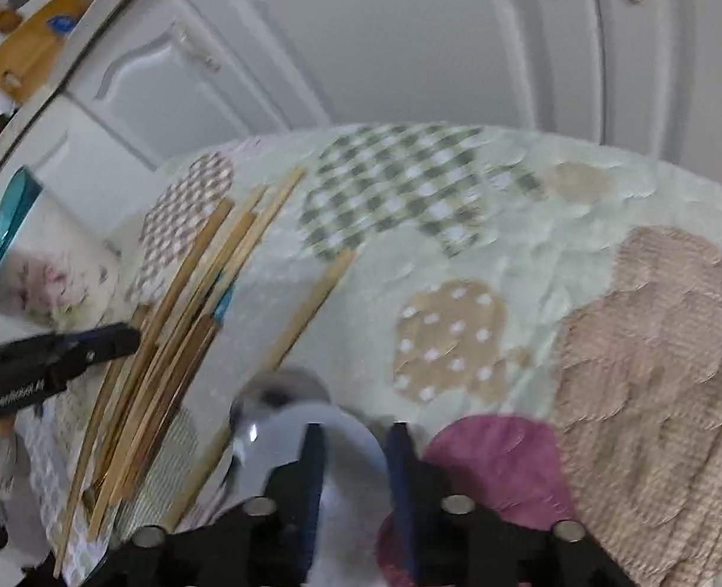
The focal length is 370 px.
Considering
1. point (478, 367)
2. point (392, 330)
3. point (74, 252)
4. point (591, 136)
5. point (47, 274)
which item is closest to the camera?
point (478, 367)

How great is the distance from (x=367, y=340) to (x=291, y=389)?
0.036 meters

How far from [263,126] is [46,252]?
16.54 inches

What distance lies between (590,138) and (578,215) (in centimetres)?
32.5

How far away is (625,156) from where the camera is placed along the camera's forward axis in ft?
0.432

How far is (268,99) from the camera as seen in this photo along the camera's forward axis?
480mm

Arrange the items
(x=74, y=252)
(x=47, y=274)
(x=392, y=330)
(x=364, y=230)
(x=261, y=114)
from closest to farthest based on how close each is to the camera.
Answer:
(x=392, y=330), (x=364, y=230), (x=47, y=274), (x=74, y=252), (x=261, y=114)

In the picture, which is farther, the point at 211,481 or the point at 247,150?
the point at 247,150

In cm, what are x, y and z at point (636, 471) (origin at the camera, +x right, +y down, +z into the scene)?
(8.7, 5.1, 7.9)

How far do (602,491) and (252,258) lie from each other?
0.635 feet

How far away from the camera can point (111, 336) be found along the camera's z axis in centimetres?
19.4

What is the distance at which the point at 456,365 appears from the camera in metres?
0.123

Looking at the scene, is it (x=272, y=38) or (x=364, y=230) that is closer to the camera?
(x=364, y=230)

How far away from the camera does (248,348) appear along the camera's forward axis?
6.55 inches

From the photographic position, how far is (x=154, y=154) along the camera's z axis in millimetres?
697

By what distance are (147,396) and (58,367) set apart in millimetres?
57

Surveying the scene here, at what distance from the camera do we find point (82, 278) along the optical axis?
238 millimetres

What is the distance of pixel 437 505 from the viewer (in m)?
0.074

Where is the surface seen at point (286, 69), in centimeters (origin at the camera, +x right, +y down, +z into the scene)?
(-9.5, -30.6, 41.8)

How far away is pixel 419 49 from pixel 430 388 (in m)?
0.378

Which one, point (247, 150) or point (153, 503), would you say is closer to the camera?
point (153, 503)

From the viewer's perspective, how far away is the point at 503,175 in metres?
0.153

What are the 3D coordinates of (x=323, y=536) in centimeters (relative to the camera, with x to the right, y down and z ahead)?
(-1.3, 8.6, 10.9)
